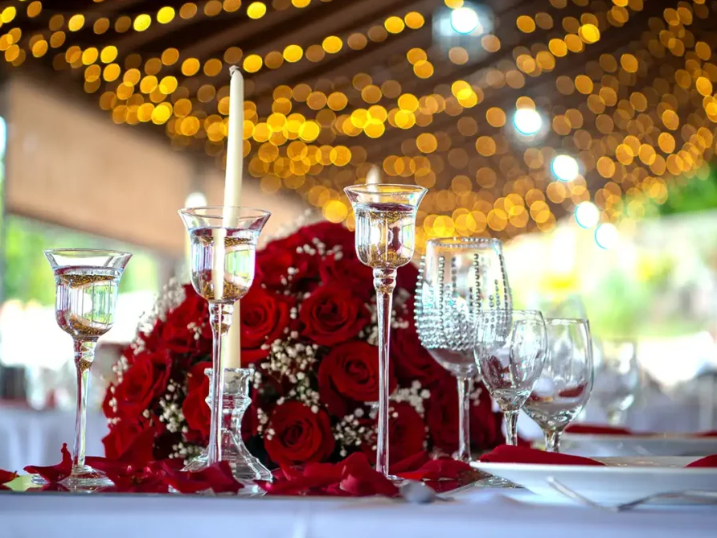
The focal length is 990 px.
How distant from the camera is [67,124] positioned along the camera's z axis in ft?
21.7

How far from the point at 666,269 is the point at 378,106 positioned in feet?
35.3

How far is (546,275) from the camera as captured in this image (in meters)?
16.9

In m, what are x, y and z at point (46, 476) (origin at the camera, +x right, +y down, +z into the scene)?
(-0.29, 0.20, 0.93)

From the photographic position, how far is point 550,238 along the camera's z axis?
18.1 metres

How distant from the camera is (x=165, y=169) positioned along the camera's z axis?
8254 mm

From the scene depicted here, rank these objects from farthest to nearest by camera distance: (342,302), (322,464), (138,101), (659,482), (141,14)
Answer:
(138,101) > (141,14) > (342,302) > (322,464) > (659,482)

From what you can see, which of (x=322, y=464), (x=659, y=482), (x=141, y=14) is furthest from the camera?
(x=141, y=14)

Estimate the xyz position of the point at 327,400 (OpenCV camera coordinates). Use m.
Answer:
(-0.04, 0.15, 1.14)

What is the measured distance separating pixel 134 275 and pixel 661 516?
1005 cm

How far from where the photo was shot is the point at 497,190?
37.8 ft

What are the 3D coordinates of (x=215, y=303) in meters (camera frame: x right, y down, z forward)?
(-0.13, 0.03, 0.90)

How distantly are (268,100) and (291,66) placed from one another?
633 millimetres

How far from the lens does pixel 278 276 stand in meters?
1.24

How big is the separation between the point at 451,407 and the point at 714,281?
1576cm

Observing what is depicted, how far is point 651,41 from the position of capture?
21.2 ft

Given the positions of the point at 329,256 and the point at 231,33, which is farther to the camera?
the point at 231,33

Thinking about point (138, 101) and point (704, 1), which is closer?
point (704, 1)

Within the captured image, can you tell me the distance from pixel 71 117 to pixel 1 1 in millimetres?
1729

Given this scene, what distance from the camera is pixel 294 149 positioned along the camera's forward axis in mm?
8575

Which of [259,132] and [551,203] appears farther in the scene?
[551,203]

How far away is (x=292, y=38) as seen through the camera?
19.9 feet

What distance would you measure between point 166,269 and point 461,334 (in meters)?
7.88
